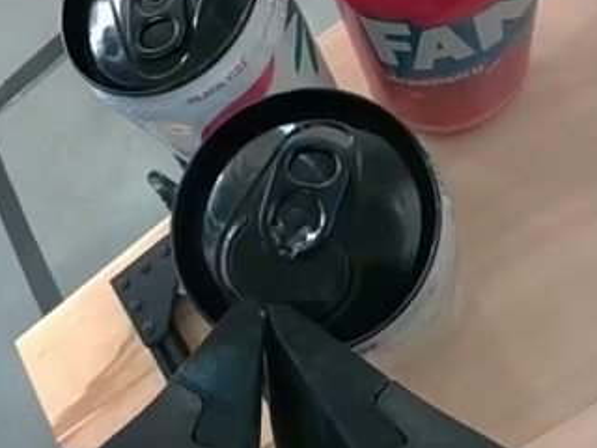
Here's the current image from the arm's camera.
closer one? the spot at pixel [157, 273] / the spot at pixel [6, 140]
The spot at pixel [157, 273].
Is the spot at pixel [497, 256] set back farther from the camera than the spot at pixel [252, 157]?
Yes.
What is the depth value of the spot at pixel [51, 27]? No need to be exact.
163 centimetres.
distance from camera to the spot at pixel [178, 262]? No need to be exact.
12 centimetres.
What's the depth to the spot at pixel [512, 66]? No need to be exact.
23 centimetres.
